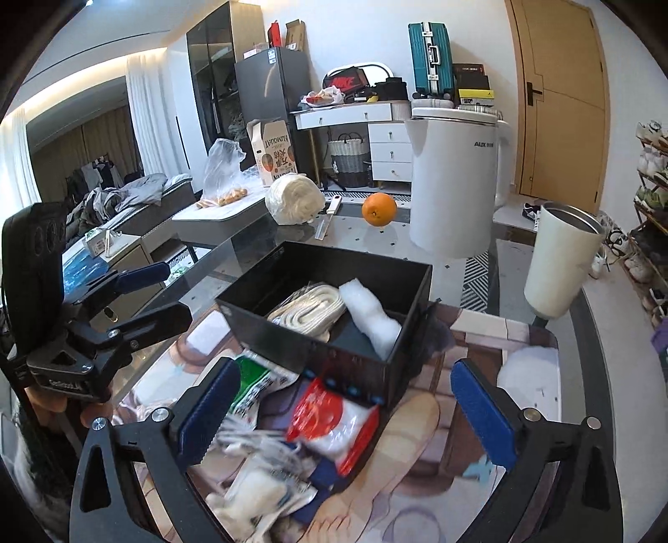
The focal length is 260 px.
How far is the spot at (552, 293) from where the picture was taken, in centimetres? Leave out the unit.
22.4
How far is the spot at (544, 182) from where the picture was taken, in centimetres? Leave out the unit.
162.2
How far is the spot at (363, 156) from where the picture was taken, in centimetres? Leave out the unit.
189.3
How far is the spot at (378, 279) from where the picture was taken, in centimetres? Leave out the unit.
26.4
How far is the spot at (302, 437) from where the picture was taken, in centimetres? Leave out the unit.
16.8
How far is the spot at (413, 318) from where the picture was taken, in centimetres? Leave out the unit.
19.4
